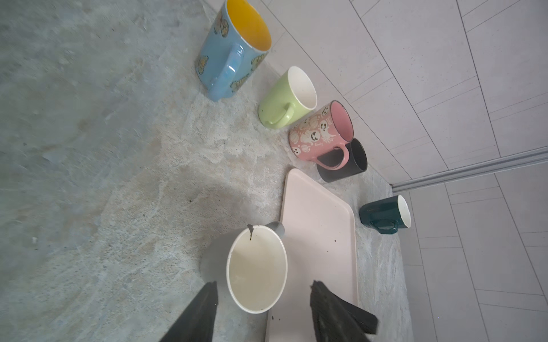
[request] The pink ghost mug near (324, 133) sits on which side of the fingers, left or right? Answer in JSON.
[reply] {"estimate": "right"}
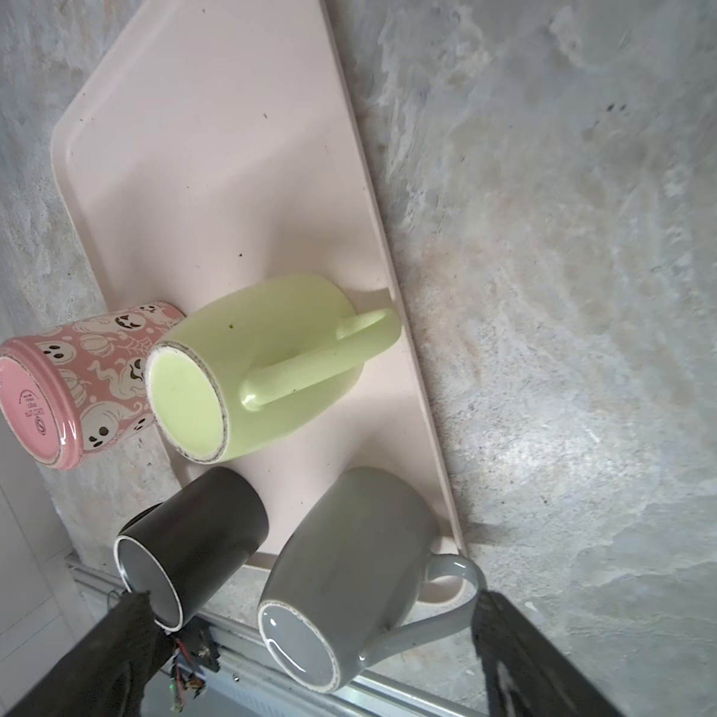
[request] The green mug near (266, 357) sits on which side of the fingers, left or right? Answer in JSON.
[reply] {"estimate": "left"}
